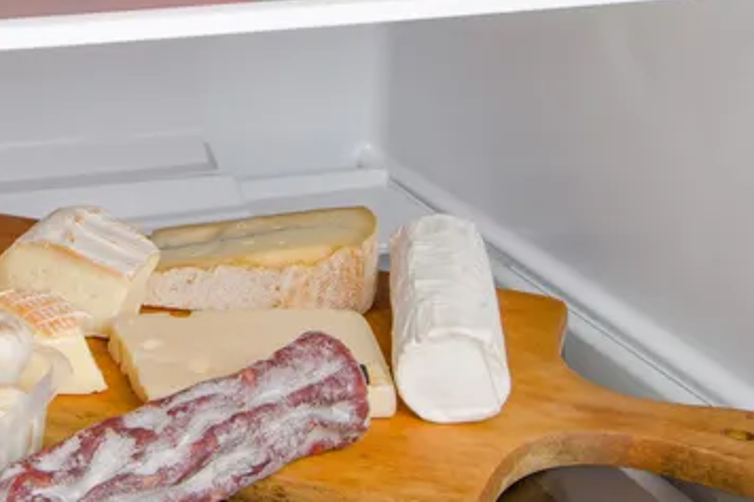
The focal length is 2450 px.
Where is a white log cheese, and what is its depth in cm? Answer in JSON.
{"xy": [445, 323], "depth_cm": 108.5}
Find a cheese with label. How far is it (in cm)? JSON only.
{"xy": [238, 348], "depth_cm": 111.8}
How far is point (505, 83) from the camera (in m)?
1.284
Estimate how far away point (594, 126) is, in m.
1.203
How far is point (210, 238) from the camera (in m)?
1.215
